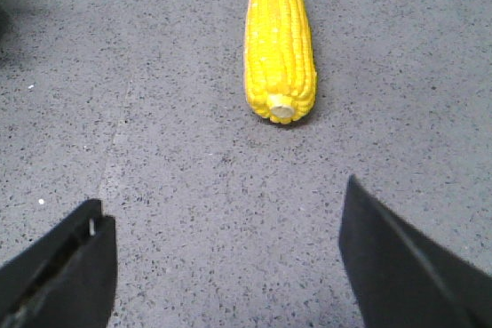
How far the fingers are from the corn, in m?
Answer:
0.197 metres
